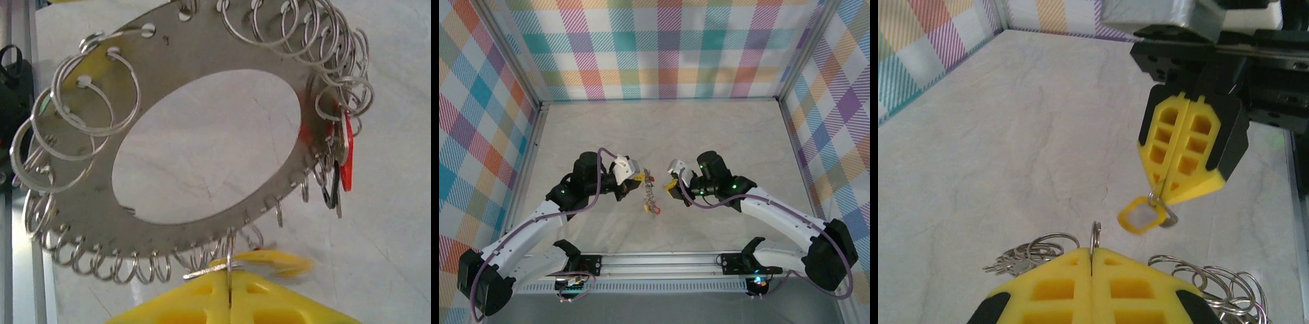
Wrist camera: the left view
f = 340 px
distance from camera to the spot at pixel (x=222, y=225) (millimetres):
170
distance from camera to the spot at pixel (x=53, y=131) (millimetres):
97
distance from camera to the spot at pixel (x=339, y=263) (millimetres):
248
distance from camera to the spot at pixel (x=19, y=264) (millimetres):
308
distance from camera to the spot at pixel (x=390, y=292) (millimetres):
231
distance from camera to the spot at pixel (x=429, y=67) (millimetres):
317
